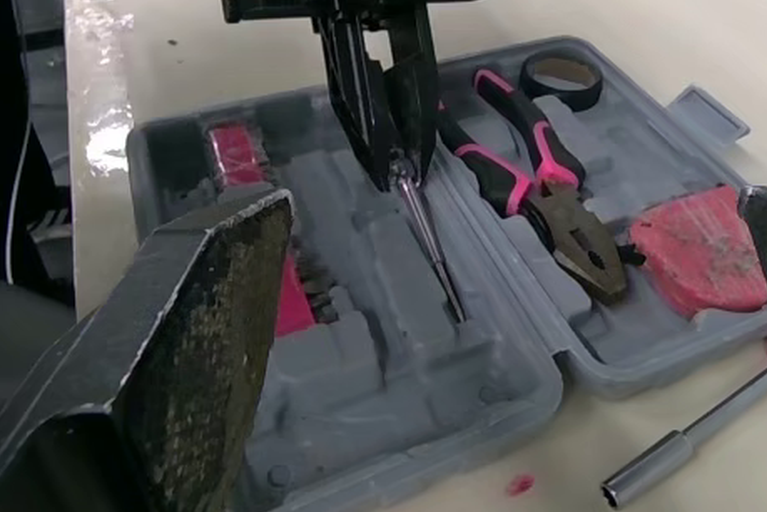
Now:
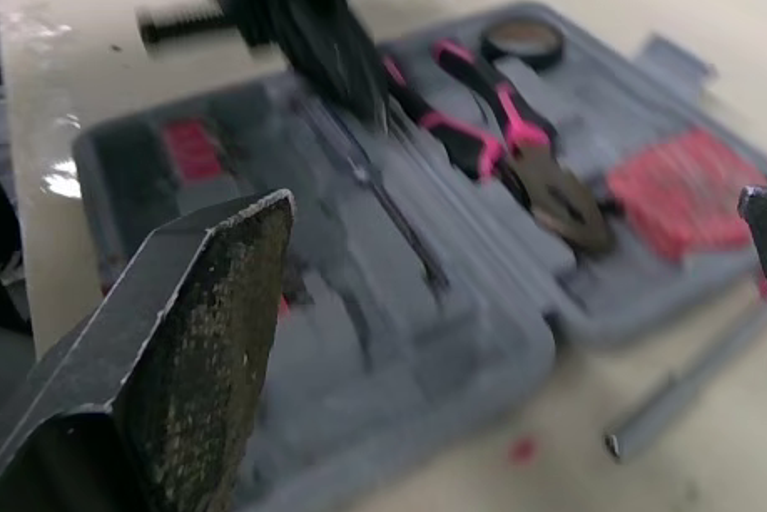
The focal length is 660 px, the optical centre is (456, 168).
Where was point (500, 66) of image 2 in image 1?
[538, 101]
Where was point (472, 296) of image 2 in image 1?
[487, 329]
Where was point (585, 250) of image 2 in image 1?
[601, 295]
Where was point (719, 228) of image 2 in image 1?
[732, 286]
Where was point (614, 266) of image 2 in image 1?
[628, 315]
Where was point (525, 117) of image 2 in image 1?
[557, 156]
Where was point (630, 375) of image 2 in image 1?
[633, 424]
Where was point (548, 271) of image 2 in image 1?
[563, 313]
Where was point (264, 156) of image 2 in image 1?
[304, 167]
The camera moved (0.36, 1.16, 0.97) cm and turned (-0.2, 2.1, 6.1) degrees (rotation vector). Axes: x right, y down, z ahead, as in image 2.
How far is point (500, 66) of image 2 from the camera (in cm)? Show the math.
Same point in image 1: (538, 101)
Lens distortion: small
Corrected for the turn = (538, 101) rotated by (0.2, -2.1, -6.1) degrees = (506, 92)
Shift in y = 92 - 66 = 26 px
Pixels from centre = 92 - 168 = -76 px
Depth = (focal length × move down - pixels from centre × move ahead) / shift = (660 × 1.16 - (-76) × 0.97) / 26 = (765.6 - (-73.72)) / 26 = 839.32 / 26 = 32.3 cm
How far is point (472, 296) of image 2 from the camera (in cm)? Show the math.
Same point in image 1: (487, 329)
Lens distortion: small
Corrected for the turn = (487, 329) rotated by (0.2, -2.1, -6.1) degrees = (480, 323)
Shift in y = 323 - 296 = 27 px
Pixels from centre = 323 - 168 = 155 px
Depth = (focal length × move down - pixels from centre × move ahead) / shift = (660 × 1.16 - 155 × 0.97) / 27 = (765.6 - 150.35) / 27 = 615.25 / 27 = 22.8 cm
